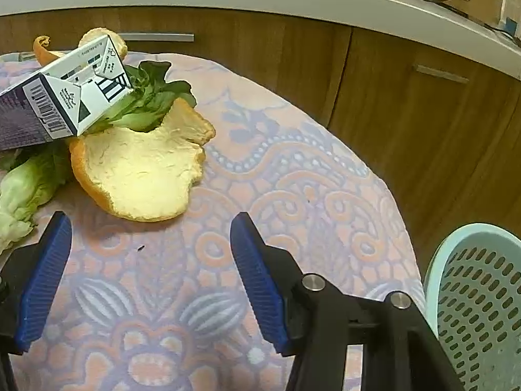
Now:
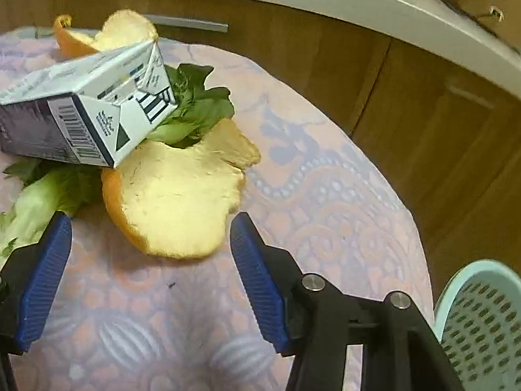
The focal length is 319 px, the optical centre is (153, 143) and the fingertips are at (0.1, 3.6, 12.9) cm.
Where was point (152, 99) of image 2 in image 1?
[109, 83]
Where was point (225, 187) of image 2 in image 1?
[186, 162]
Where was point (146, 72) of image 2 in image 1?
[102, 60]
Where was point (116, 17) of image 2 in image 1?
[90, 34]
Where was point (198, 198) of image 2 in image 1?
[162, 173]
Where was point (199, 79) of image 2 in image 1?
[159, 74]
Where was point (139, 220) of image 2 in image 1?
[108, 192]
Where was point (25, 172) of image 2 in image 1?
[9, 162]
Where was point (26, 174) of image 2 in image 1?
[10, 163]
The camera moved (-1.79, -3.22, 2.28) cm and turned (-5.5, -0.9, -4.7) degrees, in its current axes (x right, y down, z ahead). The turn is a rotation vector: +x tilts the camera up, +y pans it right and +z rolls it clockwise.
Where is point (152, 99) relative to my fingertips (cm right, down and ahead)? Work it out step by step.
Same point in image 1: (109, 83)
Lens distortion: small
With the camera's turn undone = (109, 83) rotated by (5.5, 0.9, 4.7) degrees = (120, 47)
Parallax in y = 47 - 99 = -52 px
Pixels from centre = 47 - 143 = -96 px
Depth = (focal length * move down - pixels from centre * move ahead) / parallax = (319 * (-3.22) - (-96) * 2.28) / (-52) = (-1027.18 - (-218.88)) / (-52) = -808.3 / (-52) = 15.5 cm
Right of the camera = (x - centre x) * depth / focal length = (152 - 153) * 15.5 / 319 = 0.0 cm
Down from the camera = (y - centre y) * depth / focal length = (99 - 143) * 15.5 / 319 = -2.1 cm
Offset = (right, down, depth) - fingertips = (0.0, -2.1, 15.5) - (0.1, 3.6, 12.9) = (-0.1, -5.7, 2.6) cm
Would closing now pinch that exact spot? no
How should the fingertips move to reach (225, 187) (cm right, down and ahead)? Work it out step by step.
Same point in image 1: (186, 162)
Lens distortion: small
With the camera's turn undone = (186, 162) rotated by (5.5, 0.9, 4.7) degrees = (191, 134)
Parallax in y = 134 - 187 = -53 px
Pixels from centre = 134 - 143 = -9 px
Depth = (focal length * move down - pixels from centre * move ahead) / parallax = (319 * (-3.22) - (-9) * 2.28) / (-53) = (-1027.18 - (-20.52)) / (-53) = -1006.66 / (-53) = 19.0 cm
Right of the camera = (x - centre x) * depth / focal length = (225 - 153) * 19.0 / 319 = 4.3 cm
Down from the camera = (y - centre y) * depth / focal length = (187 - 143) * 19.0 / 319 = 2.6 cm
Offset = (right, down, depth) - fingertips = (4.3, 2.6, 19.0) - (0.1, 3.6, 12.9) = (4.2, -1.0, 6.1) cm
Would closing now pinch that exact spot? no
